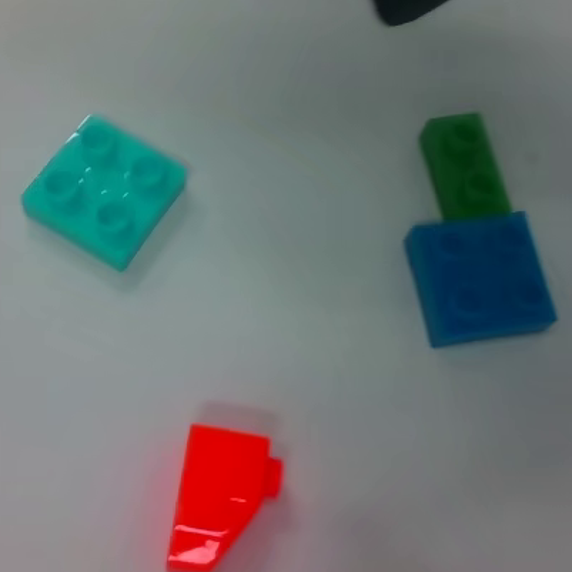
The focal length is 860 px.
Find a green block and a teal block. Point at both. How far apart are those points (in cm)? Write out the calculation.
Green block: at (464, 166), depth ≈ 23.5 cm
Teal block: at (106, 190), depth ≈ 22.4 cm
Offset in the image plane ≈ 9.6 cm
Depth offset = 23.5 - 22.4 = 1.1 cm
Distance = sqrt(offset in the image plane^2 + depth offset^2) = sqrt(9.6^2 + 1.1^2) = 9.7 cm
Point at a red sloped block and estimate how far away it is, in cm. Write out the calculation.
Location: (220, 497)
Edges: (215, 568), (240, 432)
Apparent span = sqrt((240 - 215)^2 + (568 - 432)^2) = 138 px
Actual span ≈ 3.0 cm
Depth = focal length * actual span / apparent span = 860 * 3.0 / 138 = 18.7 cm
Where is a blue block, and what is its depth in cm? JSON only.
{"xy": [482, 277], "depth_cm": 22.4}
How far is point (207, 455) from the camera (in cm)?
19.7
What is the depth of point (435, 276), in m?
0.224
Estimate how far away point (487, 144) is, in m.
0.237
